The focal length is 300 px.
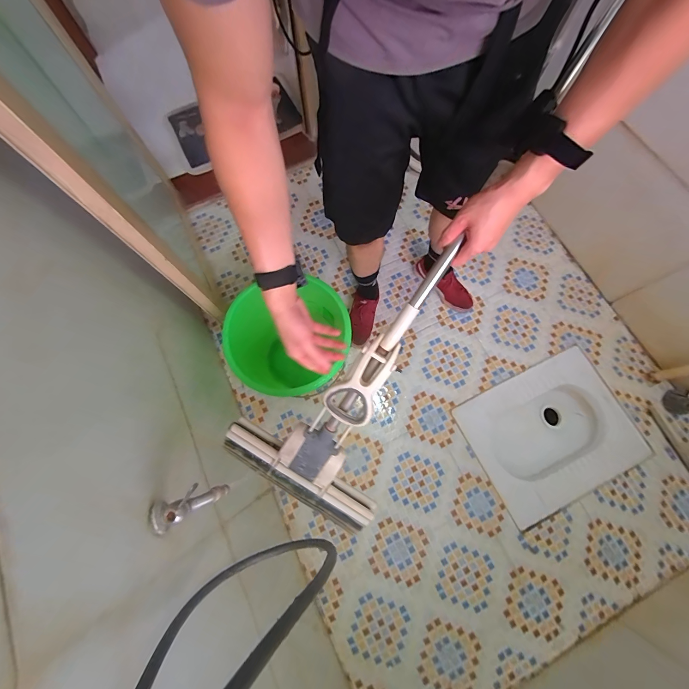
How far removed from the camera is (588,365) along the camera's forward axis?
1124mm

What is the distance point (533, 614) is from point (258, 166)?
51.81 inches

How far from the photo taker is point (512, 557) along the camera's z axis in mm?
943

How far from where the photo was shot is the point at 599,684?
0.78m

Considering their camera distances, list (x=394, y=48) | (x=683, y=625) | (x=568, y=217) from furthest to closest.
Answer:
(x=568, y=217)
(x=683, y=625)
(x=394, y=48)

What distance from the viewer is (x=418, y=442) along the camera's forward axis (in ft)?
3.40

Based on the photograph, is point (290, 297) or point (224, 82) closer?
point (224, 82)

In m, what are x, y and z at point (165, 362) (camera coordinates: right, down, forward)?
(-0.410, 0.042, 0.695)

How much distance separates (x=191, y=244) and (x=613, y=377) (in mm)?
1673

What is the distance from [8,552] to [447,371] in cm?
107.5

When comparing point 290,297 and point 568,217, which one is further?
point 568,217

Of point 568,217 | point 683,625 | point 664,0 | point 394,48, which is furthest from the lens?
point 568,217

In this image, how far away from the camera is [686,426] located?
103.5 centimetres

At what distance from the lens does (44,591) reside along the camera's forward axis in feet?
0.92

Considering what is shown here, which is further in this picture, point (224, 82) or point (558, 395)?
point (558, 395)

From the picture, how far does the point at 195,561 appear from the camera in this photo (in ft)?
1.57

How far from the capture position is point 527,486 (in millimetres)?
1024

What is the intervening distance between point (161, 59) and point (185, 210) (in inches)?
35.49

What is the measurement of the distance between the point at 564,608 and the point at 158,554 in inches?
44.79

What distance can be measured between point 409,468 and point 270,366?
591 millimetres

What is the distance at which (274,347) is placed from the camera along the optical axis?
112.2 centimetres

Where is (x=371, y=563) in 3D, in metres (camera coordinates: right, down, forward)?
(0.085, 0.679, 0.943)

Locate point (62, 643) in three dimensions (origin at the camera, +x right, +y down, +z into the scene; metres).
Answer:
(-0.253, 0.267, 0.272)
